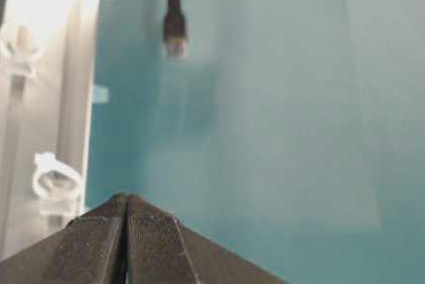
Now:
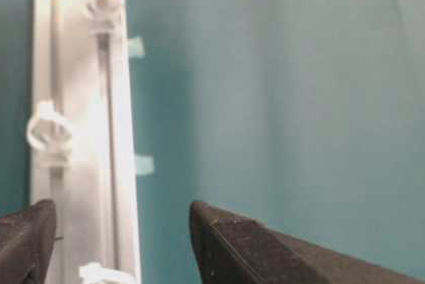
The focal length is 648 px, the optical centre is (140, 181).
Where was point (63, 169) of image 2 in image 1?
[26, 78]
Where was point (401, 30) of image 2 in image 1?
[346, 17]
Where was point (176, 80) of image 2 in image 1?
[140, 24]
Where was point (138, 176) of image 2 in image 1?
[93, 102]
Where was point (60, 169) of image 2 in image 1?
[23, 78]
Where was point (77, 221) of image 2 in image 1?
[32, 128]
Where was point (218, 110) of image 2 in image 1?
[174, 57]
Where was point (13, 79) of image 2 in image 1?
out of view
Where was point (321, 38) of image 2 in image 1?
[276, 11]
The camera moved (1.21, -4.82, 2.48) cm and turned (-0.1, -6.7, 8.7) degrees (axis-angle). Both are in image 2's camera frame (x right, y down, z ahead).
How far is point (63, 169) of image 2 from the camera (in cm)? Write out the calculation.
Match in image 1: (26, 78)
Lens distortion: small
Corrected for the turn = (26, 78) rotated by (0.1, 6.7, -8.7) degrees = (89, 91)
Disparity in y = 91 - 169 = -78 px
Pixels from centre = 91 - 181 = -90 px
Depth = (focal length * move down - pixels from centre * move ahead) / disparity = (648 * (-4.82) - (-90) * 2.48) / (-78) = (-3123.36 - (-223.2)) / (-78) = -2900.16 / (-78) = 37.2 cm
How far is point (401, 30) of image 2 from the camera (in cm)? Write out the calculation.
Match in image 1: (346, 17)
Lens distortion: small
Corrected for the turn = (346, 17) rotated by (0.1, 6.7, -8.7) degrees = (404, -28)
Disparity in y = -28 - 30 = -58 px
Pixels from centre = -28 - 181 = -209 px
Depth = (focal length * move down - pixels from centre * move ahead) / disparity = (648 * (-4.82) - (-209) * 2.48) / (-58) = (-3123.36 - (-518.32)) / (-58) = -2605.04 / (-58) = 44.9 cm
